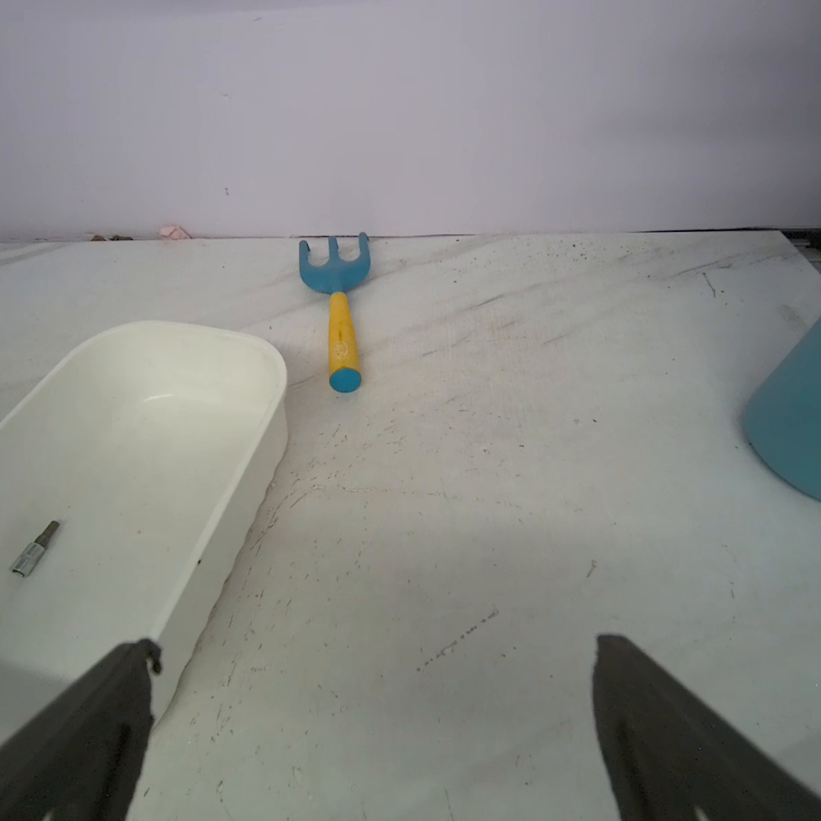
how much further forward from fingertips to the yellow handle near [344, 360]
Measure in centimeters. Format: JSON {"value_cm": 27.3}
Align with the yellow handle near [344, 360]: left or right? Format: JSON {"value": "left"}
